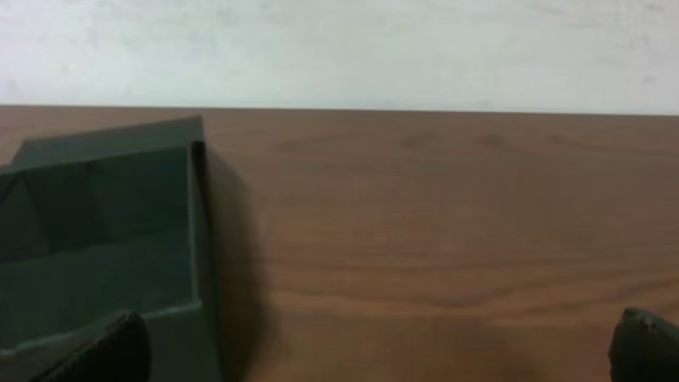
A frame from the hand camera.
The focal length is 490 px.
**point column 623, row 352 vs point column 651, row 261, which is further away
Use a full sentence.**
Seen from the camera, of point column 623, row 352 and point column 651, row 261 the further one is point column 651, row 261.

**From the camera, how far is point column 324, row 327? Report lengths in inches. Use a full sentence.**
From the viewpoint of this photo, point column 324, row 327 is 12.6 inches away.

**please estimate depth for point column 366, row 103
Report lengths in inches. Use a full sentence.**
Relative to the camera, point column 366, row 103 sits at a depth of 24.2 inches.

**Which one's further back, point column 302, row 330 or point column 435, row 138? Use a full sentence.**
Of point column 302, row 330 and point column 435, row 138, the more distant from the viewpoint is point column 435, row 138.

**Let me check the distance from point column 366, row 103 to point column 482, row 221. Report lengths in inches. Use a full sentence.**
distance from point column 366, row 103 to point column 482, row 221 is roughly 10.5 inches

